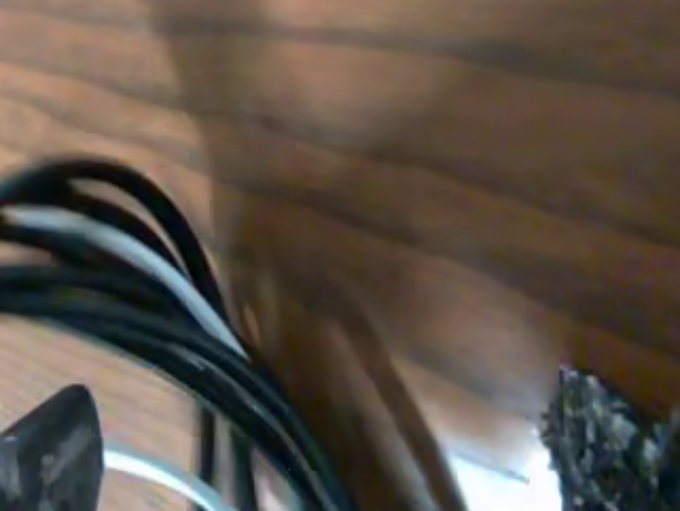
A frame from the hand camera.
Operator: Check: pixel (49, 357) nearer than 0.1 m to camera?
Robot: No.
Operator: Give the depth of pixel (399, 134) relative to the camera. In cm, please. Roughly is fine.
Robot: 11 cm.
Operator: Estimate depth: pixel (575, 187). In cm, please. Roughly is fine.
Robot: 10 cm.
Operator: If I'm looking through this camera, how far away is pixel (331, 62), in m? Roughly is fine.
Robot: 0.12 m.
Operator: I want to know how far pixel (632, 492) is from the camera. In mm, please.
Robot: 77 mm.
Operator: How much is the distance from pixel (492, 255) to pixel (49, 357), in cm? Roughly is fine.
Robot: 12 cm.
